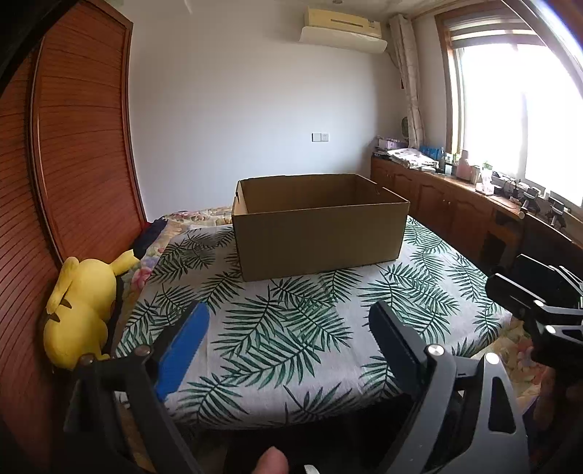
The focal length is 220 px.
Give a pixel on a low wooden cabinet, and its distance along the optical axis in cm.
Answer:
(456, 197), 117.4 cm

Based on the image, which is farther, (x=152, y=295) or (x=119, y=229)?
(x=119, y=229)

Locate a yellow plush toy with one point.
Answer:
(80, 310)

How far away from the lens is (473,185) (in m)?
1.170

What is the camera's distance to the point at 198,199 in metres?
2.100

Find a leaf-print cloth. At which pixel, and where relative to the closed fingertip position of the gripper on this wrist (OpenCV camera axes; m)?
[292, 335], offset (0.003, 0.085, 0.140)

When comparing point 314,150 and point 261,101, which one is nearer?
point 261,101

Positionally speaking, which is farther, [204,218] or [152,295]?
[204,218]

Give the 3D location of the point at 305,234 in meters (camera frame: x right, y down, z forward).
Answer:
(0.024, -0.011, 0.343)

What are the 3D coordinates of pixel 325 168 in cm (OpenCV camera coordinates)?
(37.4, -75.7, 219.8)

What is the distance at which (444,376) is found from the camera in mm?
51

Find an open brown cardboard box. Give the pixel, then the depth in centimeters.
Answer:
(319, 228), 34.1 centimeters

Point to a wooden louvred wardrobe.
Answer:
(73, 164)

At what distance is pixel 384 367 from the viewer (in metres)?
0.215

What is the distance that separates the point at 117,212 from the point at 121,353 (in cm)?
95.2

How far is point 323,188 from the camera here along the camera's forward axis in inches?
21.69

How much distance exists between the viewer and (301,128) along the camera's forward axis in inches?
77.16

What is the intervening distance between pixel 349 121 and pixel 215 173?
1447mm

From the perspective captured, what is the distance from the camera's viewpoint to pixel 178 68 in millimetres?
1428

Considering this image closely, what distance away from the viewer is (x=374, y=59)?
1.661 metres

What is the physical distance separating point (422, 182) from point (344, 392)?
1752 mm

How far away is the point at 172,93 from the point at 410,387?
7.752ft
